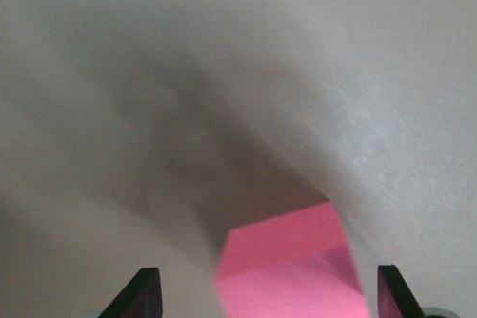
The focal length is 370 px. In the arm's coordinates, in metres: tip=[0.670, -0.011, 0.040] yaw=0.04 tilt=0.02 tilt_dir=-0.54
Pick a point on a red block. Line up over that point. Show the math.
Red block: pixel (292, 292)
Going straight down, the gripper lands at: (270, 270)
Gap right in the picture ≈ 0.009 m
Gap up in the picture ≈ -0.003 m
Picture right, in the arm's axes = (cos(yaw), sin(yaw)) = (cos(0.04), sin(0.04)) = (0.999, 0.040)
Picture up, in the arm's axes = (-sin(yaw), cos(yaw)) = (-0.040, 0.999)
Move = gap right × picture right + gap up × picture up = 0.009 × (0.999, 0.040) + (-0.003) × (-0.040, 0.999) = (0.009, -0.003) m
Goal = tip + move = (0.670, -0.011) + (0.009, -0.003) = (0.679, -0.014) m
Length of the move = √(0.009² + (-0.003)²) = 0.009 m
Lined up to begin with (within 0.02 m)? 0.009 < 0.02, so yes
